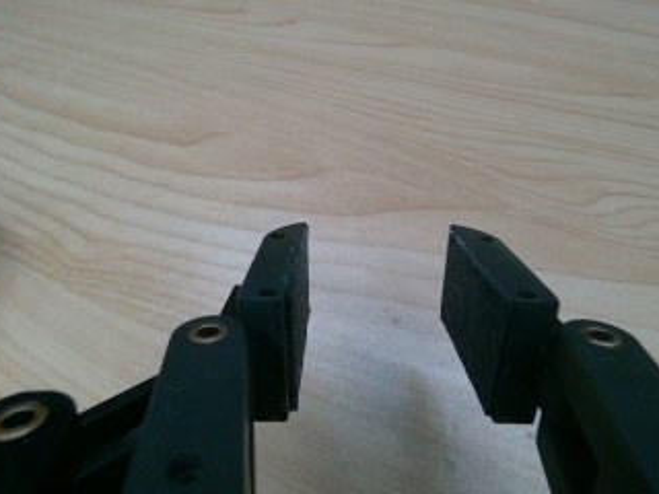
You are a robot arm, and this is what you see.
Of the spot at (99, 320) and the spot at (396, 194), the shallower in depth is the spot at (99, 320).
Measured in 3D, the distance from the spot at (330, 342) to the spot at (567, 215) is 10cm.
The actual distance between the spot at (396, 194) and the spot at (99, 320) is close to 11cm.
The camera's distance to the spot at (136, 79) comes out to 21cm.
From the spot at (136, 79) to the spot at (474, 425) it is 21cm.
